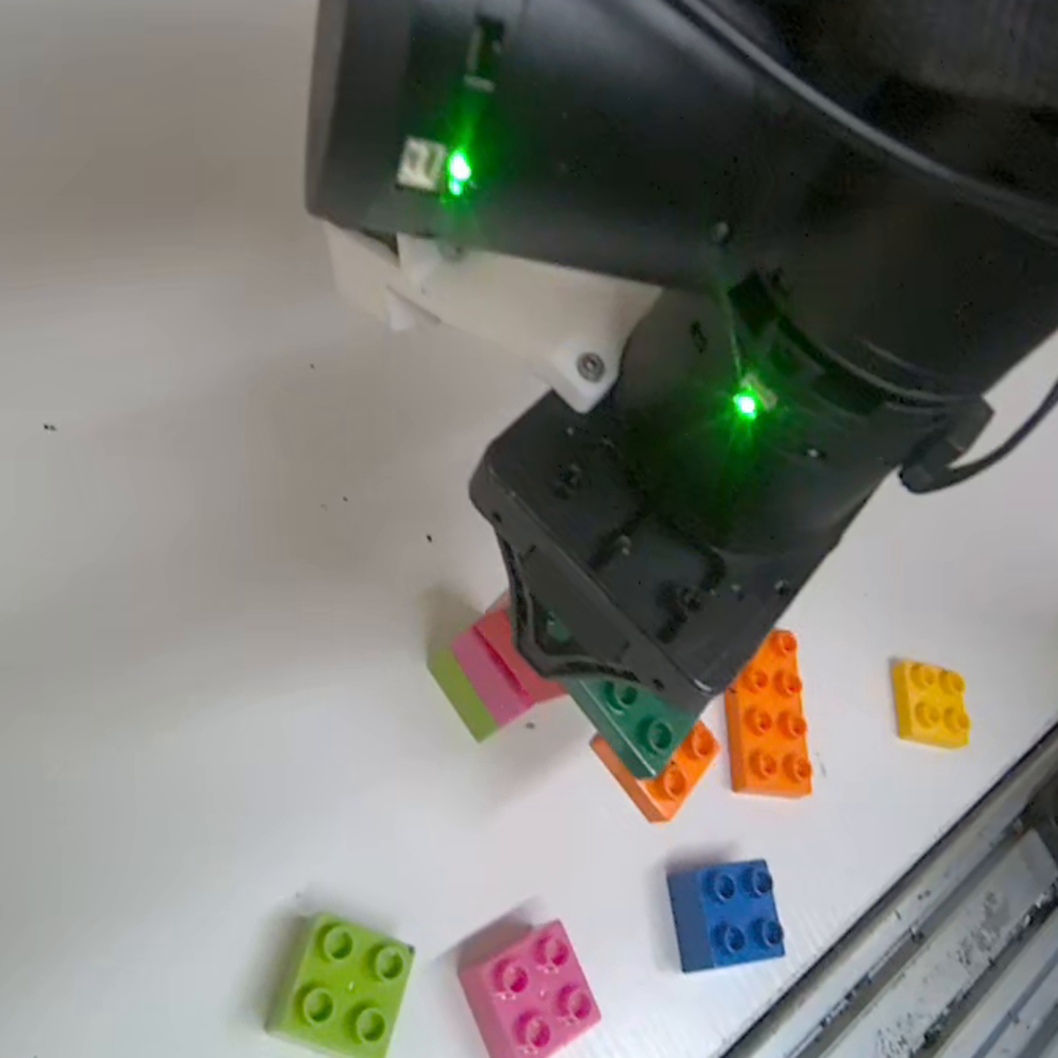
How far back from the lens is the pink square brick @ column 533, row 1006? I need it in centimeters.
32.2 cm or so.
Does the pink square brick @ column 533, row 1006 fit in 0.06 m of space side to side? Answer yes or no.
Yes
